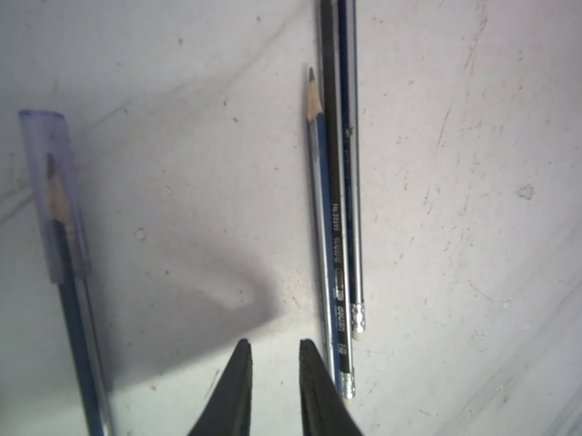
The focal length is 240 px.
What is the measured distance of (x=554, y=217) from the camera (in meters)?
0.177

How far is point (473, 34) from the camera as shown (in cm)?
12.2

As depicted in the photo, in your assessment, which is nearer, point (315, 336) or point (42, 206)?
point (42, 206)

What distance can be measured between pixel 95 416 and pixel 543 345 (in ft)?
0.975

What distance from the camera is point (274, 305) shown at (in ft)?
0.360

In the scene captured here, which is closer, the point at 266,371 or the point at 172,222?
the point at 172,222

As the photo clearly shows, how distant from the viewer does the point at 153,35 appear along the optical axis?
0.248ft

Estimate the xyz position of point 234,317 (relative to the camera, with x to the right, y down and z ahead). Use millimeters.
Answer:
(-24, 39, 104)

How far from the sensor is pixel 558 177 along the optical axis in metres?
0.170

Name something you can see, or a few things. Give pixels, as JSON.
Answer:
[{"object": "clear violet protective cover", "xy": [53, 196]}]

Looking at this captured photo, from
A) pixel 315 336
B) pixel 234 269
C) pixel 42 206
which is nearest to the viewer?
pixel 42 206

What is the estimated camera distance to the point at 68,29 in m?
0.068

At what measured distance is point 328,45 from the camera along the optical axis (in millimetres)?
93

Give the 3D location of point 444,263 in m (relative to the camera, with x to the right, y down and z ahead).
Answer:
(0.088, 0.024, 0.145)

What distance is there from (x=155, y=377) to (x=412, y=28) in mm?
175

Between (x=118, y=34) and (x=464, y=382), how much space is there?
255 millimetres

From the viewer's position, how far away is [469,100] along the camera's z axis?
0.425ft

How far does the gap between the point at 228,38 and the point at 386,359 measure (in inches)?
6.46
